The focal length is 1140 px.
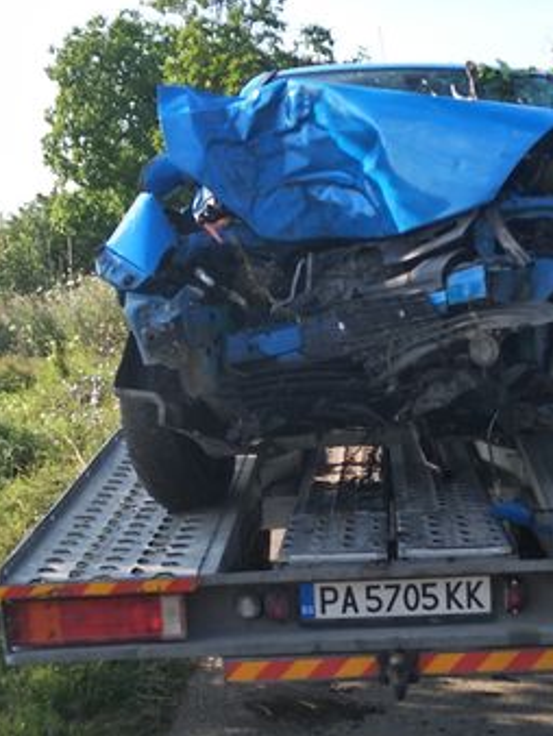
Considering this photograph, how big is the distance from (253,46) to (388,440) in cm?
1990

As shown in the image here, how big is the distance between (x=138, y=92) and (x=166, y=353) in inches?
1051

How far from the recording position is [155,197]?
13.6 feet

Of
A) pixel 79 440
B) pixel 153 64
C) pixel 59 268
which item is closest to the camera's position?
pixel 79 440

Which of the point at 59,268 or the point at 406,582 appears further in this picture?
the point at 59,268

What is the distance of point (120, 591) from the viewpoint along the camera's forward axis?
362 centimetres

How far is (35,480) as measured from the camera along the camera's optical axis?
25.5 feet

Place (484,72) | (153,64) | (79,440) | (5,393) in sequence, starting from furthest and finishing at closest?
(153,64)
(5,393)
(79,440)
(484,72)

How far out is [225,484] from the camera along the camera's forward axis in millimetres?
4675

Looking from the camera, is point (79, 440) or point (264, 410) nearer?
point (264, 410)

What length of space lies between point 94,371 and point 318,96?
771 cm

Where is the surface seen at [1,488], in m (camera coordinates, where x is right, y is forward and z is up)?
(-1.86, 7.84, -0.82)

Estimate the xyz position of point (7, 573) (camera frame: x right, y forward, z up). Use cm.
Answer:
(-87, 372, -67)

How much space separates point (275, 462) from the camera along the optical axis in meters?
5.09

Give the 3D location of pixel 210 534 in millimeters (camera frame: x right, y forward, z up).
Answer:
(-243, 4182, -612)

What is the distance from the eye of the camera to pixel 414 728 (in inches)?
164

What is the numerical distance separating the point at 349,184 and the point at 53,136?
89.2 ft

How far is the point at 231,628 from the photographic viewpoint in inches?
145

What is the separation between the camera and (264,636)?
3625mm

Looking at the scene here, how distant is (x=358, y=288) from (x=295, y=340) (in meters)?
0.27

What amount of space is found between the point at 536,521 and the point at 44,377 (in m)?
8.62

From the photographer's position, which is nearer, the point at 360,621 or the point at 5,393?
the point at 360,621

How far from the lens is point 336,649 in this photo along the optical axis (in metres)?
3.56
